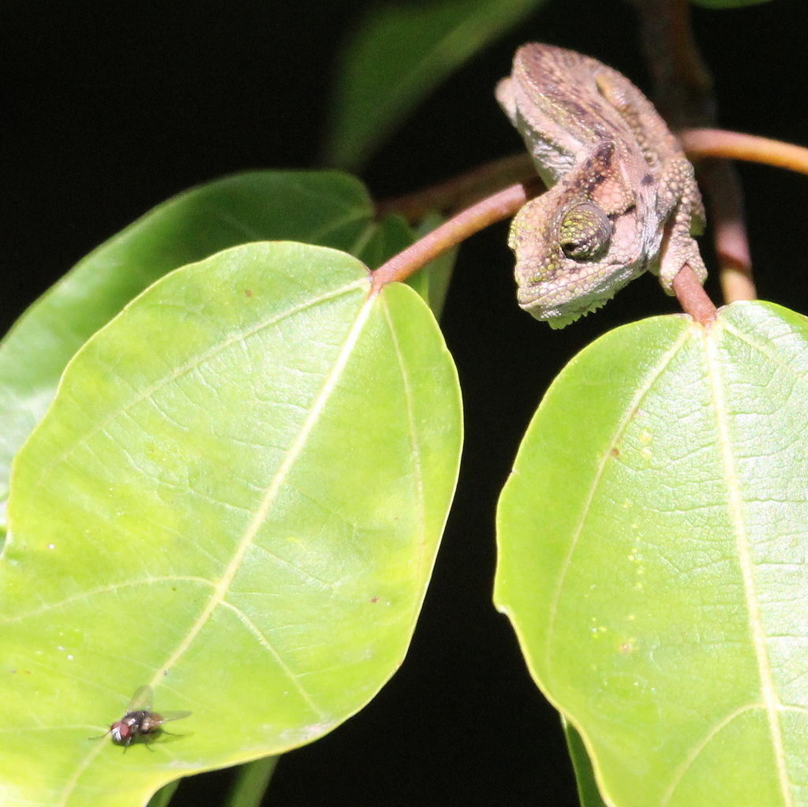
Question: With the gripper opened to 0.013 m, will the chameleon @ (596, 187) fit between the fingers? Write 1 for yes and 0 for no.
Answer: 0

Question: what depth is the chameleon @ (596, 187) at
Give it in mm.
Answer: The camera is 180 mm from the chameleon @ (596, 187).

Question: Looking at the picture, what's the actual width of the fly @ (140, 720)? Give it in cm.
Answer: Around 0.6 cm, I'd say.

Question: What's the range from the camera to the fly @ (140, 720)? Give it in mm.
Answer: That's 143 mm.

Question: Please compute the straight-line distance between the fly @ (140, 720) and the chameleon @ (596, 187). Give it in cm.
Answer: About 8.9 cm, straight-line.

